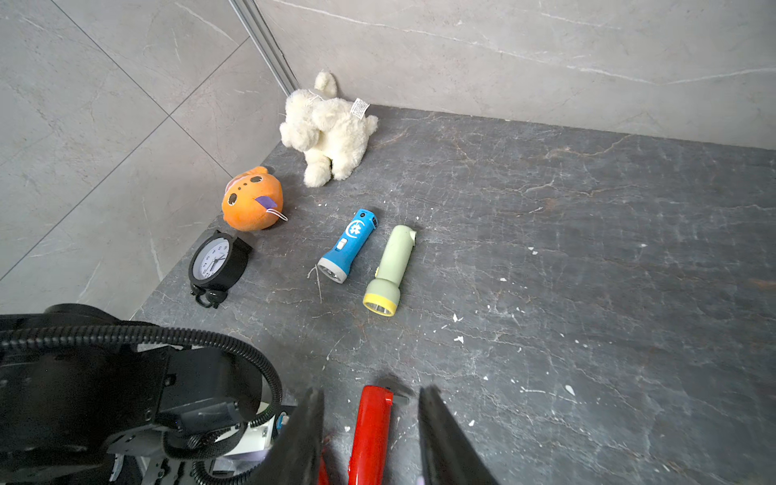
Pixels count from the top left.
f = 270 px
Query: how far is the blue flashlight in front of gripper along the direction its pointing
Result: 27.8 centimetres forward.
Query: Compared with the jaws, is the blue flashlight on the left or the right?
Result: Left, judging by the image.
